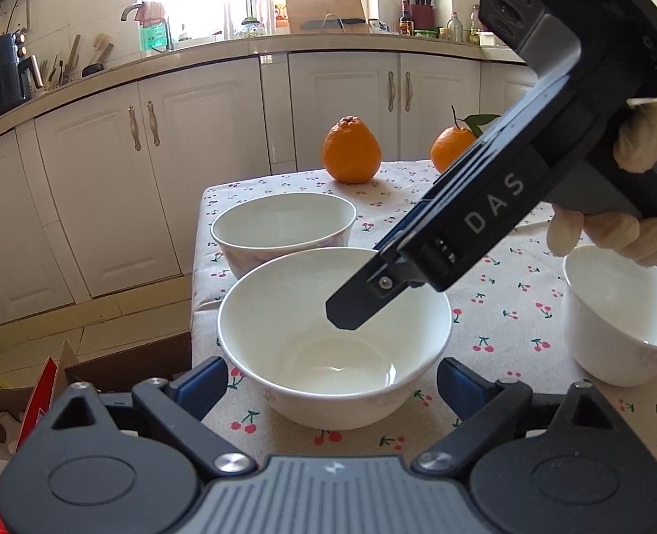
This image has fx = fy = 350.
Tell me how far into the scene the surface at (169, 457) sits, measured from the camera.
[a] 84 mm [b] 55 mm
b
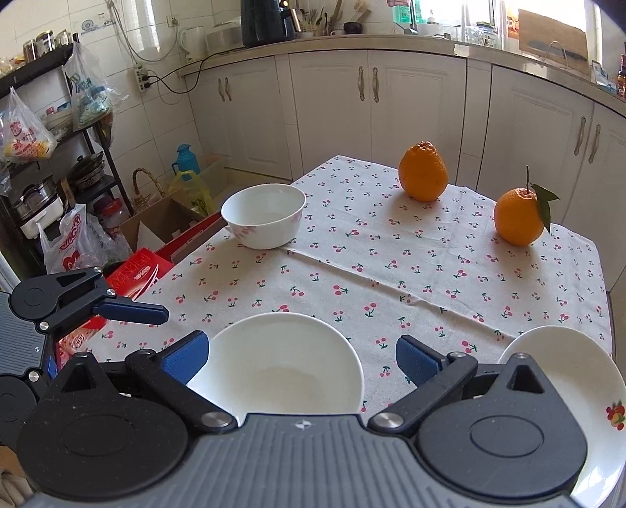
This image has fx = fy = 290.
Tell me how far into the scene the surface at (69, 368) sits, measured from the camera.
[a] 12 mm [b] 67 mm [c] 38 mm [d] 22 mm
b
